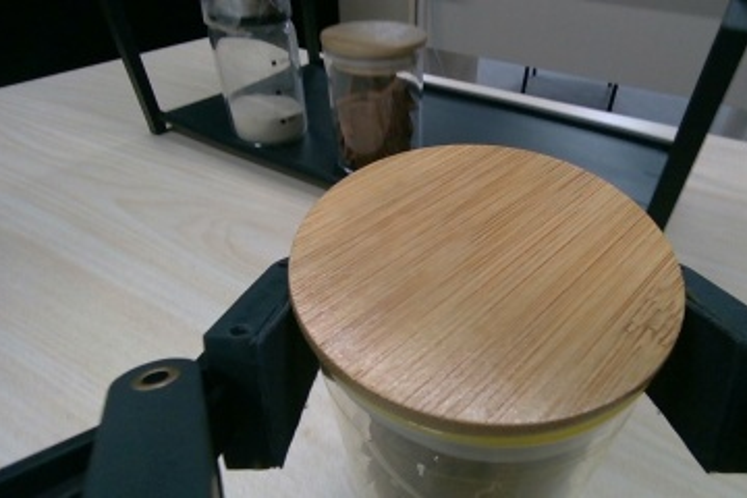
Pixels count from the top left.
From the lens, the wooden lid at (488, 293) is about 6.2 centimetres away.
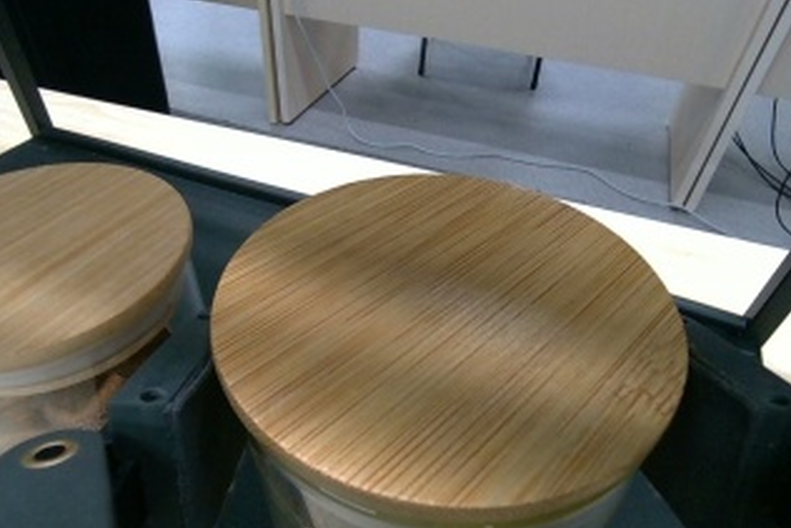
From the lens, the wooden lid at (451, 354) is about 6.2 centimetres away.
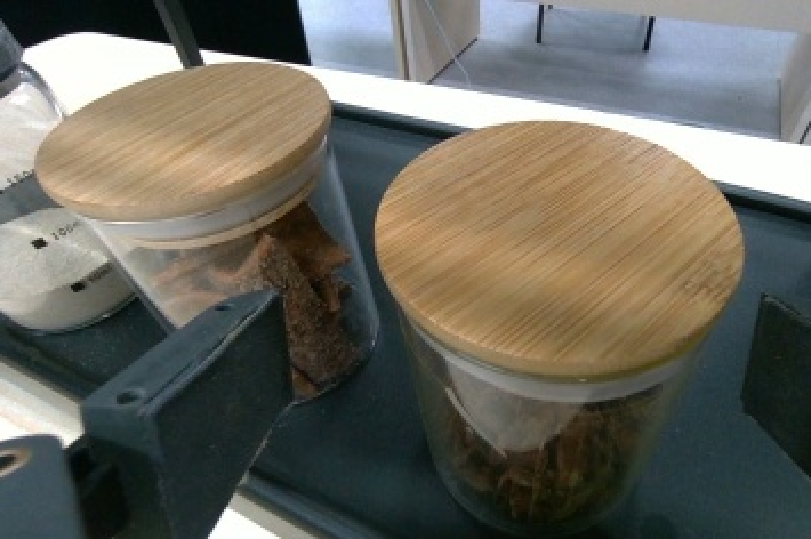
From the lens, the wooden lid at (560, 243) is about 8.9 centimetres away.
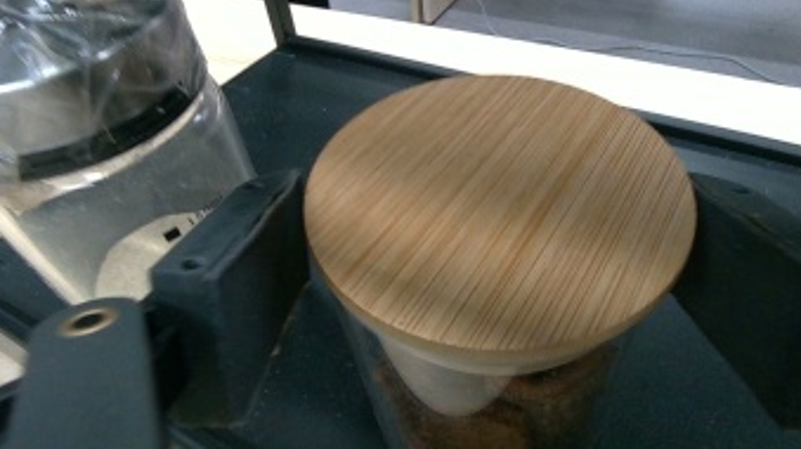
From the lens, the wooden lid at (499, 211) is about 7.1 centimetres away.
